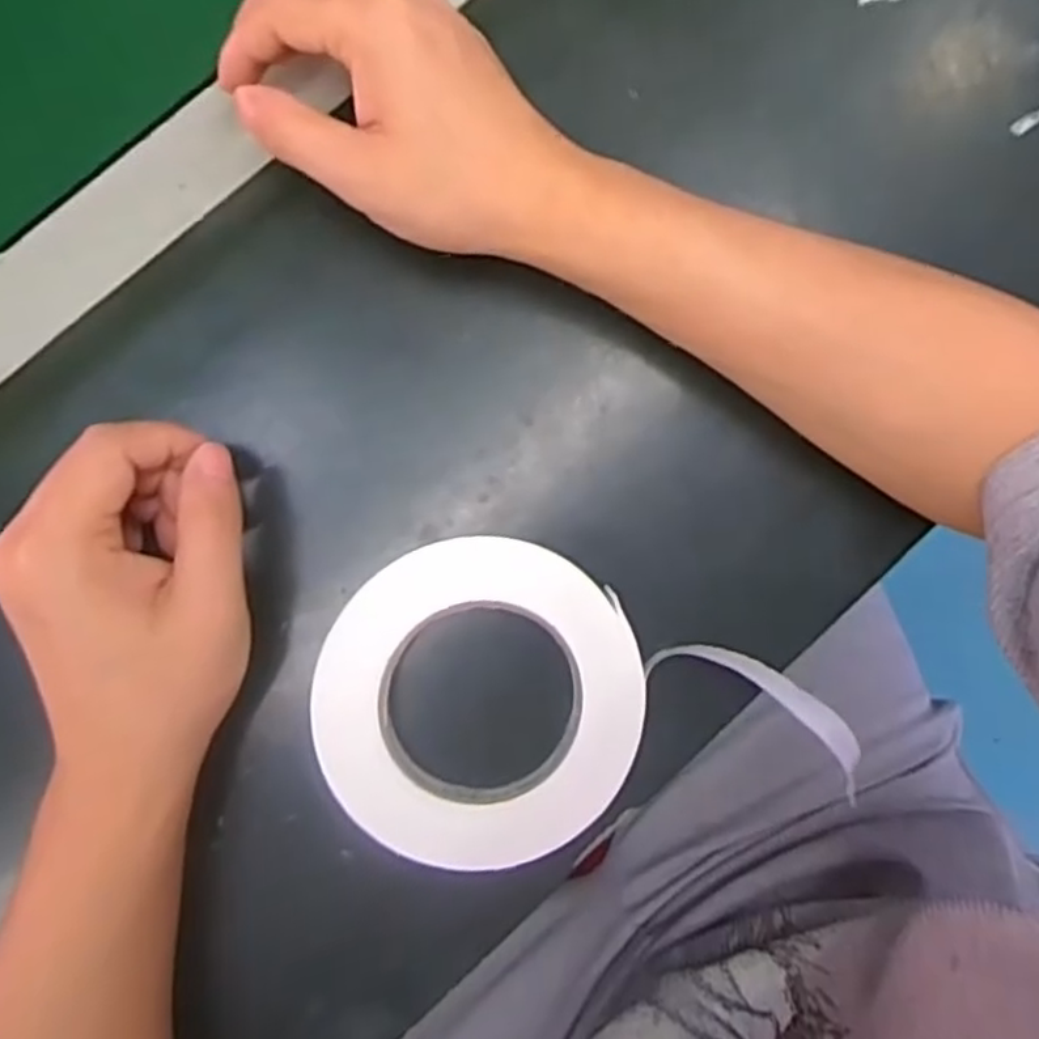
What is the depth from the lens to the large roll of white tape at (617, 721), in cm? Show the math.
Edge pixels: (337, 803), (821, 700)
True size parallel to the image plane: about 21.0 cm
Size in the image = sqrt((821 - 337)^2 + (803 - 700)^2) = 495 px
Focal length: about 890 px
Distance from the camera = focal length * true size / size in the image = 890 * 21.0 / 495 = 37.8 cm
